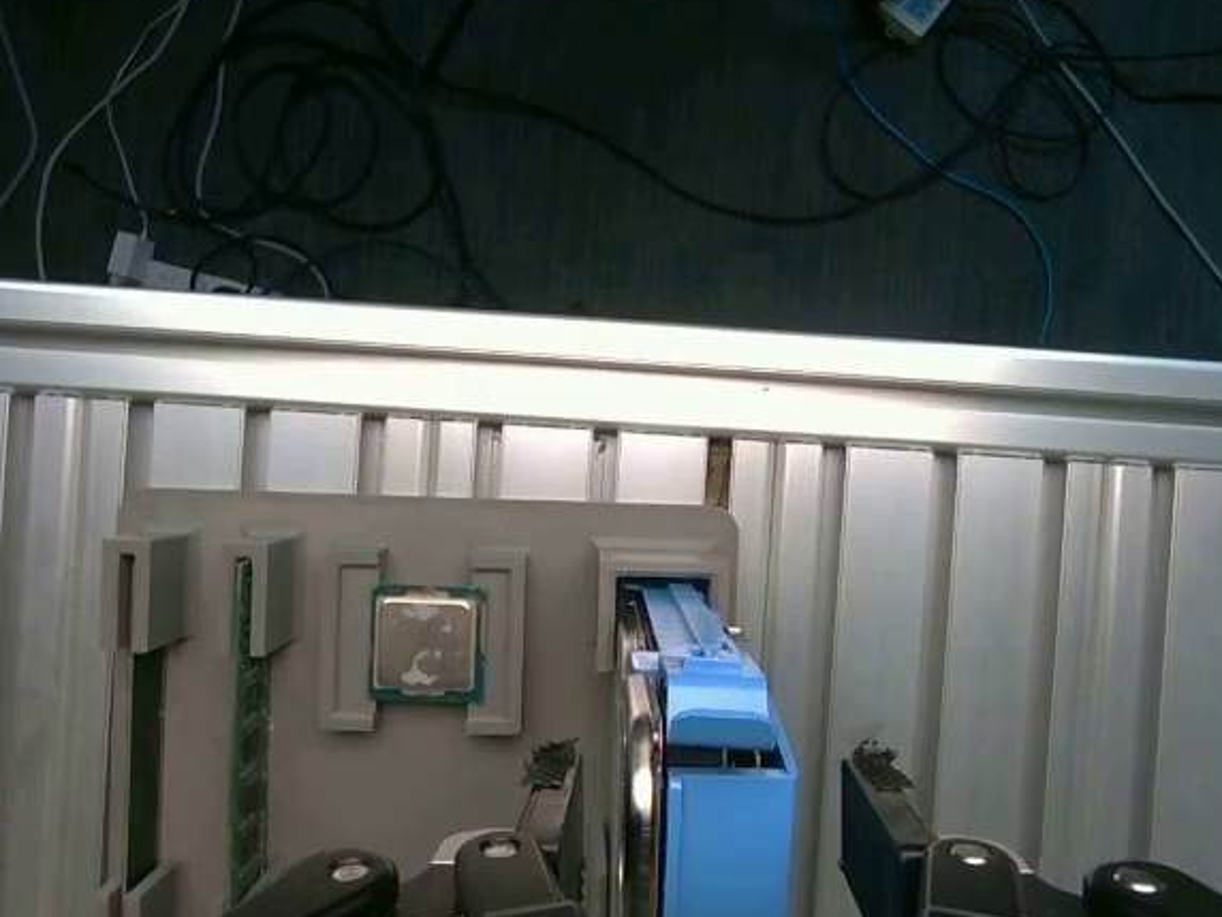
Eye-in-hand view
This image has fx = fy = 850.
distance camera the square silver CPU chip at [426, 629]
Around 0.269 m.

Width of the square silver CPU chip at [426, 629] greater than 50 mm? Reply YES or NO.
NO

